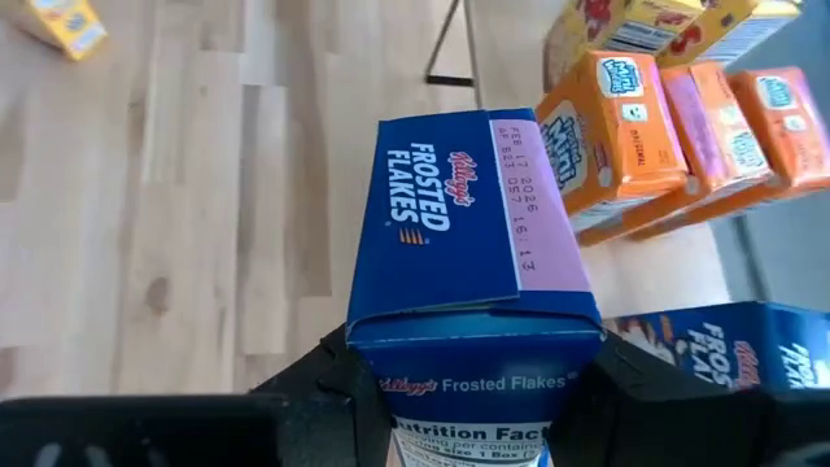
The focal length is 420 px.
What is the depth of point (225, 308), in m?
0.385
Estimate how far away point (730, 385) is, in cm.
20.1
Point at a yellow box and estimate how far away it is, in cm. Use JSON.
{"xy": [61, 21], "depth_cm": 37.3}
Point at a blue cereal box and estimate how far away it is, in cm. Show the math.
Location: (474, 326)
Edges: (352, 292), (587, 285)
Size in pixels = √((587 − 352)² + (292 − 285)²) = 235 px
Real size ≈ 4.1 cm
Distance from the camera = focal length × real size ÷ size in pixels = 420 × 4.1 ÷ 235 = 7.3 cm
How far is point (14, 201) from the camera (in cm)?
36.7
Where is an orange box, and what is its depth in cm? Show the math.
Location: (612, 147)
Edges: (584, 56), (633, 205)
Size in pixels = √((633 − 584)² + (205 − 56)²) = 157 px
Real size ≈ 8.0 cm
Distance from the camera = focal length × real size ÷ size in pixels = 420 × 8.0 ÷ 157 = 21.4 cm
